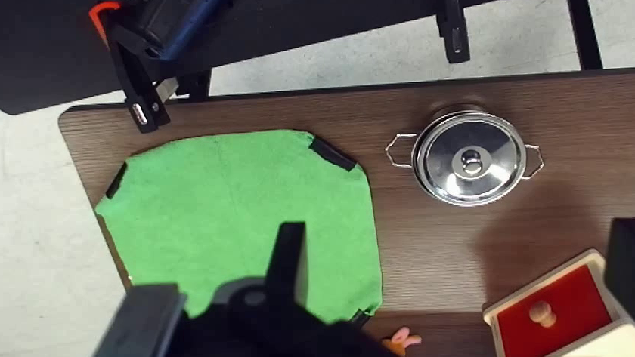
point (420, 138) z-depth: 51 centimetres
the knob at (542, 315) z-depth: 55 centimetres
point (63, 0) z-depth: 48 centimetres
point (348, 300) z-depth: 66 centimetres
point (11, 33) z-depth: 51 centimetres
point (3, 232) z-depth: 163 centimetres
